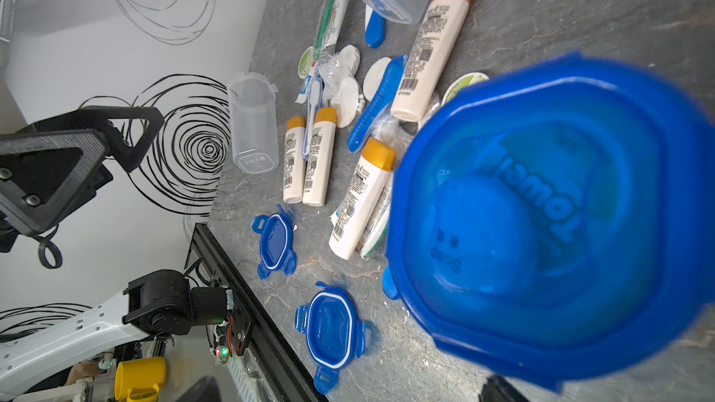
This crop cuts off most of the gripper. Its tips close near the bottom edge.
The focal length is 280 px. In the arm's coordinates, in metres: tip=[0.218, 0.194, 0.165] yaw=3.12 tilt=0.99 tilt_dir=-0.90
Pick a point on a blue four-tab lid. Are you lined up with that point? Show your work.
Blue four-tab lid: pixel (565, 238)
Going straight down, the gripper lands at: (504, 344)
Gap right in the picture ≈ 0.063 m
Gap up in the picture ≈ 0.042 m
Picture right, in the arm's axes = (cos(yaw), sin(yaw)) = (cos(3.12), sin(3.12)) = (-1.000, 0.022)
Picture up, in the arm's axes = (-sin(yaw), cos(yaw)) = (-0.022, -1.000)
Move = gap right × picture right + gap up × picture up = 0.063 × (-1.000, 0.022) + 0.042 × (-0.022, -1.000) = (-0.064, -0.041) m
Target = tip + move = (0.218, 0.194) + (-0.064, -0.041) = (0.154, 0.153) m
Length of the move = √((-0.064)² + (-0.041)²) = 0.076 m
Lined up (within 0.02 m)? 0.076 ≥ 0.02, so no
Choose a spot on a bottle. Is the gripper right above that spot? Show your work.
Bottle: pixel (445, 15)
Going straight down, the gripper lands at: (504, 344)
Gap right in the picture ≈ -0.012 m
Gap up in the picture ≈ 0.261 m
Picture right, in the arm's axes = (cos(yaw), sin(yaw)) = (cos(3.12), sin(3.12)) = (-1.000, 0.022)
Picture up, in the arm's axes = (-sin(yaw), cos(yaw)) = (-0.022, -1.000)
Move = gap right × picture right + gap up × picture up = -0.012 × (-1.000, 0.022) + 0.261 × (-0.022, -1.000) = (0.006, -0.261) m
Target = tip + move = (0.218, 0.194) + (0.006, -0.261) = (0.224, -0.067) m
Length of the move = √(0.006² + (-0.261)²) = 0.261 m
Lined up (within 0.02 m)? 0.261 ≥ 0.02, so no
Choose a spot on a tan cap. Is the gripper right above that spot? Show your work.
Tan cap: pixel (296, 122)
Going straight down, the gripper lands at: (504, 344)
Gap right in the picture ≈ -0.246 m
Gap up in the picture ≈ 0.266 m
Picture right, in the arm's axes = (cos(yaw), sin(yaw)) = (cos(3.12), sin(3.12)) = (-1.000, 0.022)
Picture up, in the arm's axes = (-sin(yaw), cos(yaw)) = (-0.022, -1.000)
Move = gap right × picture right + gap up × picture up = -0.246 × (-1.000, 0.022) + 0.266 × (-0.022, -1.000) = (0.240, -0.271) m
Target = tip + move = (0.218, 0.194) + (0.240, -0.271) = (0.458, -0.077) m
Length of the move = √(0.240² + (-0.271)²) = 0.362 m
Lined up (within 0.02 m)? 0.362 ≥ 0.02, so no
